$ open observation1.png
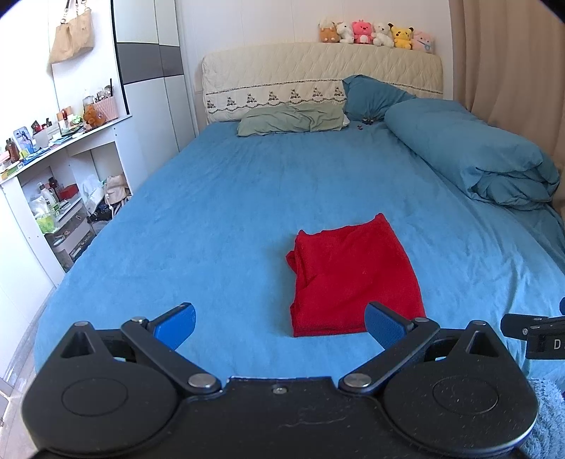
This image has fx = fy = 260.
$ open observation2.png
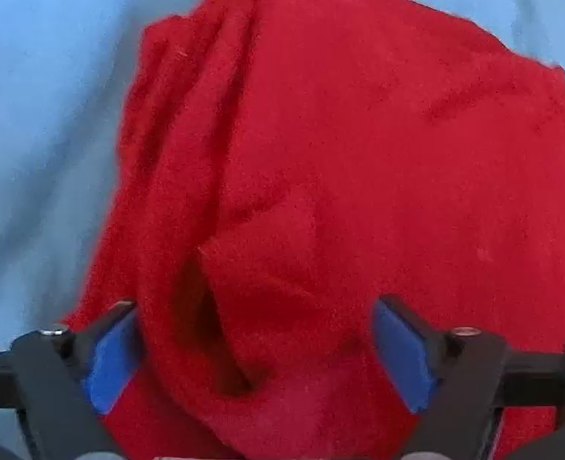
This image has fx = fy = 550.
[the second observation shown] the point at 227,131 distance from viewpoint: 0.19 meters
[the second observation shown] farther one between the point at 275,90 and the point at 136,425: the point at 275,90
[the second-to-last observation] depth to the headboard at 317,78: 1.51 meters
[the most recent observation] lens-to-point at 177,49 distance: 0.21 meters
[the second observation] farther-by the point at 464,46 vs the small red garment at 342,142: 0.06 meters
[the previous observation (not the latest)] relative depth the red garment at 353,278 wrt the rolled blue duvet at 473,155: -0.17 meters
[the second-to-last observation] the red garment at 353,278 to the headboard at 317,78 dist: 1.59 meters
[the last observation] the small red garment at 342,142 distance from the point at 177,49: 0.08 meters
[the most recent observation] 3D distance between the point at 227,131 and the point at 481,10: 0.26 meters
